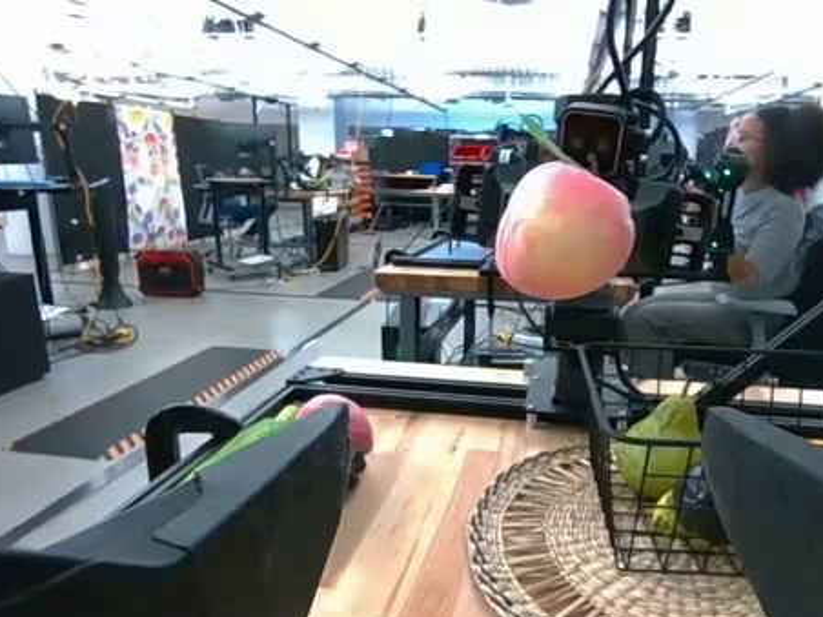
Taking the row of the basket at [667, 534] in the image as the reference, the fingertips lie above it.
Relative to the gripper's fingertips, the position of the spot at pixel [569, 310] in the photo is higher.
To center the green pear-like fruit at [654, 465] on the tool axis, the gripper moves 5.0 inches to the right and 8.4 inches down.
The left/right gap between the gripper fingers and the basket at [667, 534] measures 5.2 inches to the right.
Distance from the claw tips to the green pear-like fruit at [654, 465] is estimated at 16.0 inches.
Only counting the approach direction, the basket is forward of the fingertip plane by 11.3 inches.
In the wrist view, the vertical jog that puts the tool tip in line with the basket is 10.0 inches down.
